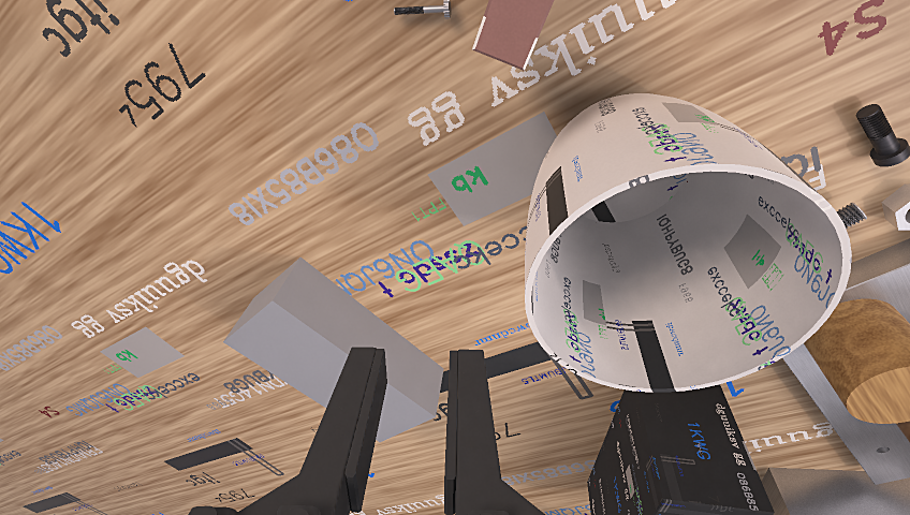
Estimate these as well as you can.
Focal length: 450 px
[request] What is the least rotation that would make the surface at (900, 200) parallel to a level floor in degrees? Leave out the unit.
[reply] 89
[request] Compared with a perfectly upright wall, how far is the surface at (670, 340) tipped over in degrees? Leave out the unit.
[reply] 1
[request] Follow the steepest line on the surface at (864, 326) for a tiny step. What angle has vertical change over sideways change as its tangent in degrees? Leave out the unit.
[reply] 90
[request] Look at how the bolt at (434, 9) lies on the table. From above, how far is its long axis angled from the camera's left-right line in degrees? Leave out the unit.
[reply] 3
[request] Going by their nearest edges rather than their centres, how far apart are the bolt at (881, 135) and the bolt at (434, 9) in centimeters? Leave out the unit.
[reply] 17.6
